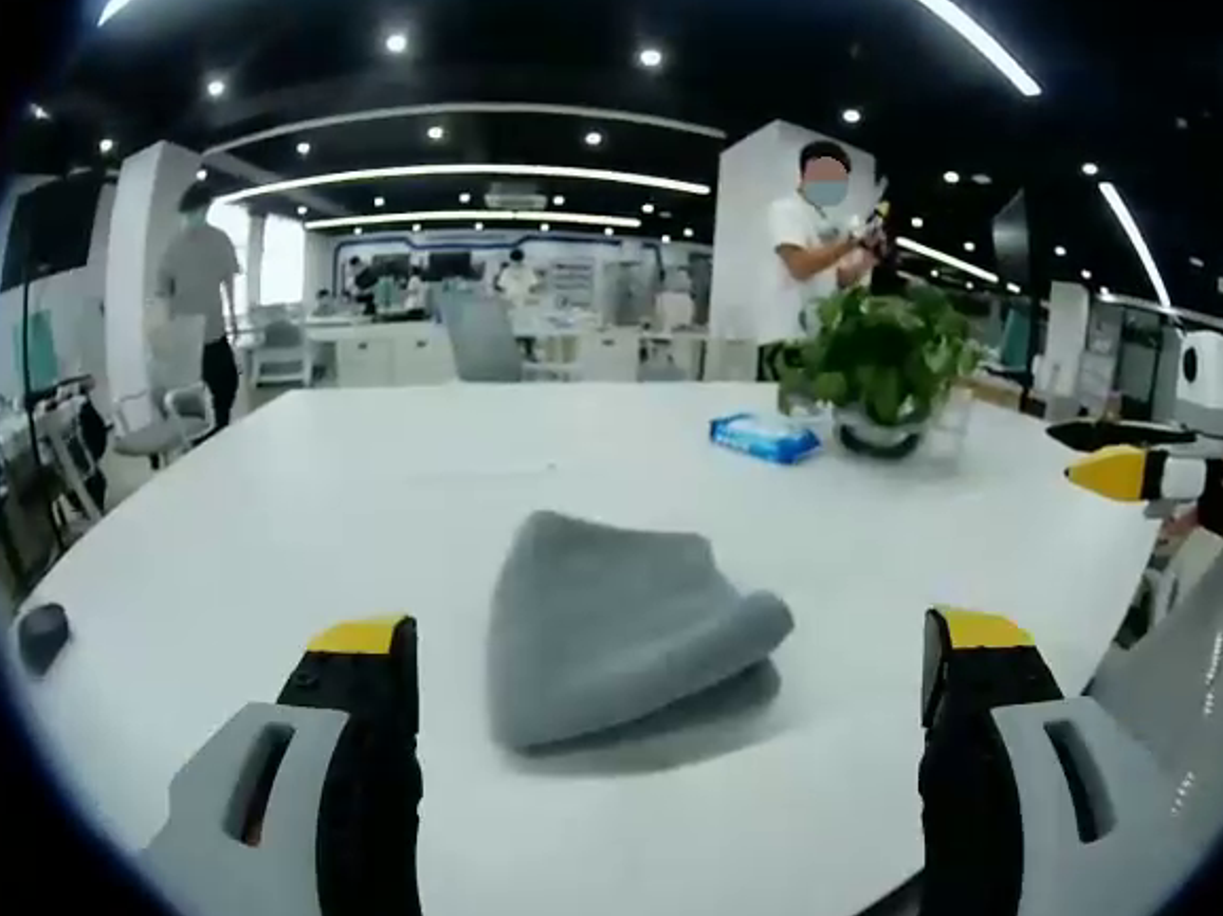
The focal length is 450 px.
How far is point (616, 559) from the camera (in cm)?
32.1
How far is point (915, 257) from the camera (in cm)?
477.9
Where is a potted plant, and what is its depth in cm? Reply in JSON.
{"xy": [883, 358], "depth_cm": 65.0}
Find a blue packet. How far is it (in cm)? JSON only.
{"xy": [775, 441], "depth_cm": 68.5}
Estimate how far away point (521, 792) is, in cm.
16.2
